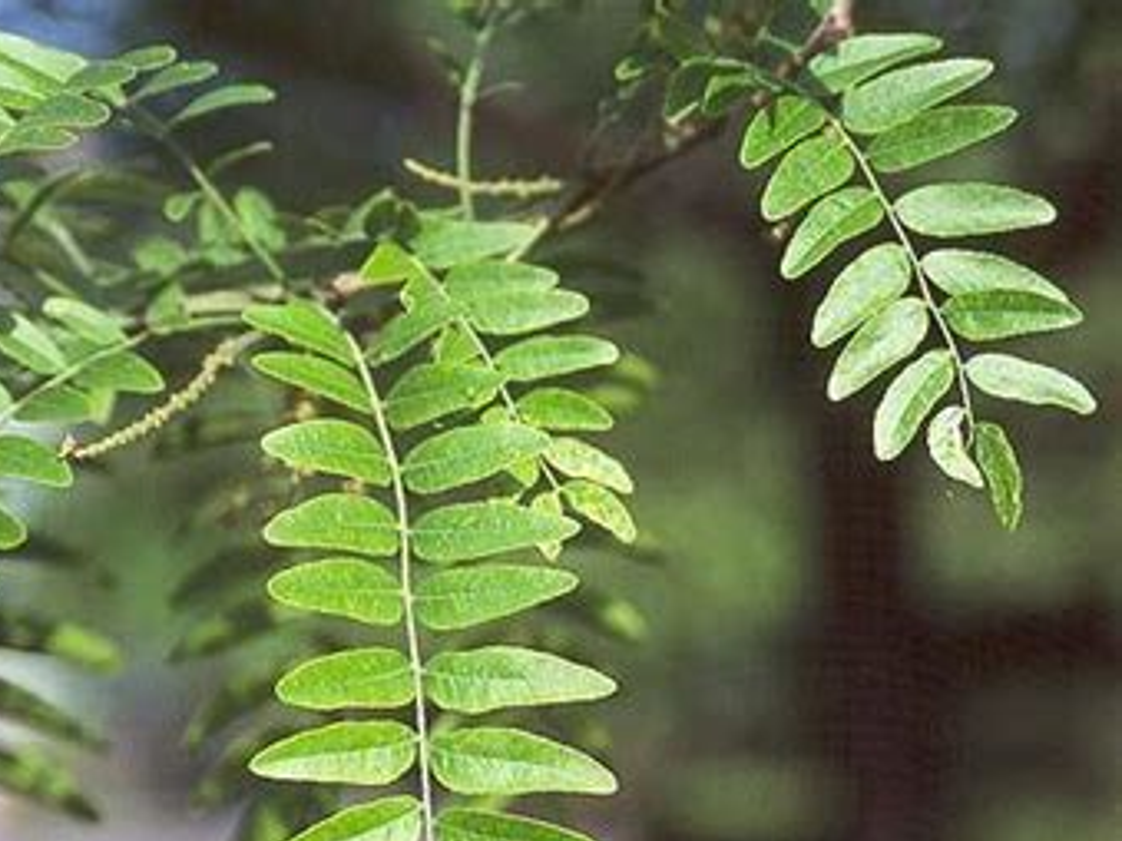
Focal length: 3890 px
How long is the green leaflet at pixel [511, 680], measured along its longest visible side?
2.9 cm
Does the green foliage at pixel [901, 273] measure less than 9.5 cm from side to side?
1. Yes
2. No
1.
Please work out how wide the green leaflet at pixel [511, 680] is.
0.9 cm
